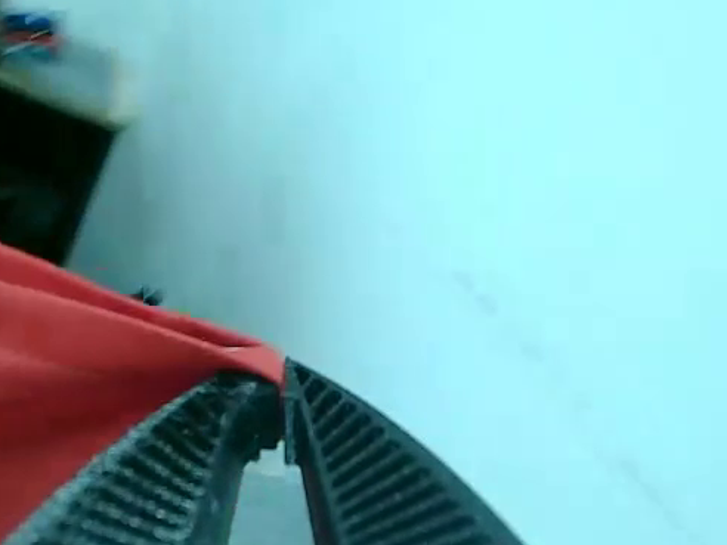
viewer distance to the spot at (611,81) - 55.7 centimetres
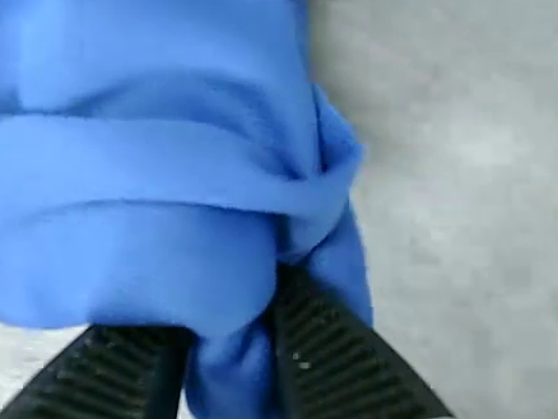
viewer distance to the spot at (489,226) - 22.3 centimetres
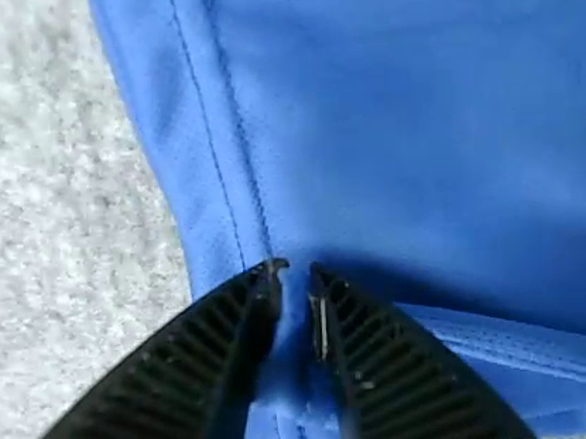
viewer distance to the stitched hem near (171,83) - 12.9 centimetres
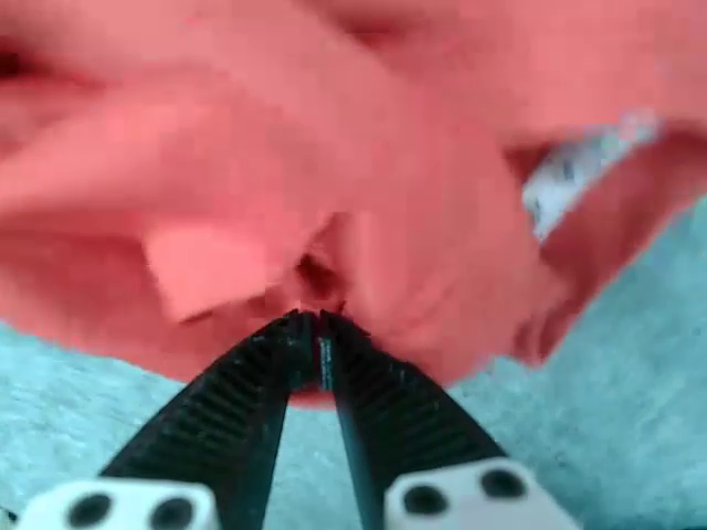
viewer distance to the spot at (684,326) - 13.4 centimetres
